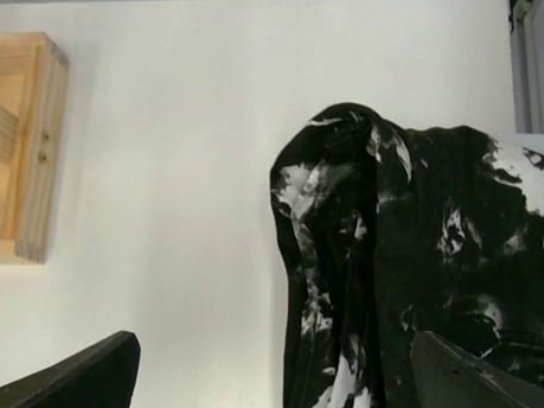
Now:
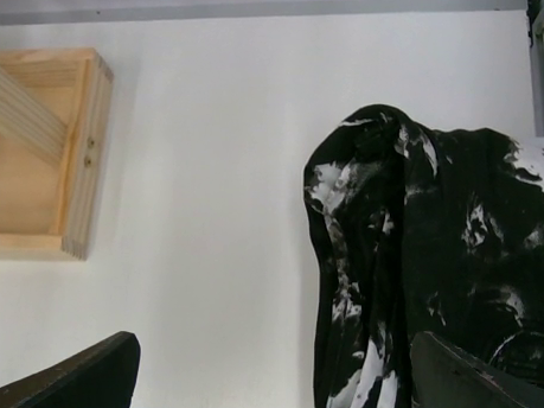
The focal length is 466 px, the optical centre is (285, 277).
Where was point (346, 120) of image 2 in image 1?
[314, 119]
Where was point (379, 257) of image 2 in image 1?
[351, 266]
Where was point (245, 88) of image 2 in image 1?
[212, 76]
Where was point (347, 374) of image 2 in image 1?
[318, 391]
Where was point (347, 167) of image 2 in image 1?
[316, 170]
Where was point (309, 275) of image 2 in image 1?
[279, 282]
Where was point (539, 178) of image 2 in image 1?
[519, 180]
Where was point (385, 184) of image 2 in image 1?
[357, 186]
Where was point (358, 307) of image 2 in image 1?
[329, 320]
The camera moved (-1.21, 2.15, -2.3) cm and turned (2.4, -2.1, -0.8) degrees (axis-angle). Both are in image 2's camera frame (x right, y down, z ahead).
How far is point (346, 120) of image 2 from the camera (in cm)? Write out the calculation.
In image 1: (314, 119)
Lens distortion: small
Corrected for the turn = (314, 119) rotated by (-2.4, 2.1, 0.8) degrees = (333, 141)
Parallax in y = 141 - 120 = 21 px
Pixels from centre = 141 - 277 = -136 px
Depth = (focal length · move down - pixels from centre · move ahead) / parallax = (466 · 2.15 - (-136) · (-2.3)) / 21 = (1001.9 - 312.8) / 21 = 689.1 / 21 = 32.8 cm
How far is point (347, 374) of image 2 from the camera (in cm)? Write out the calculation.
In image 1: (318, 391)
Lens distortion: small
Corrected for the turn = (318, 391) rotated by (-2.4, 2.1, 0.8) degrees = (334, 413)
Parallax in y = 413 - 374 = 39 px
Pixels from centre = 413 - 277 = 136 px
Depth = (focal length · move down - pixels from centre · move ahead) / parallax = (466 · 2.15 - 136 · (-2.3)) / 39 = (1001.9 - (-312.8)) / 39 = 1314.7 / 39 = 33.7 cm
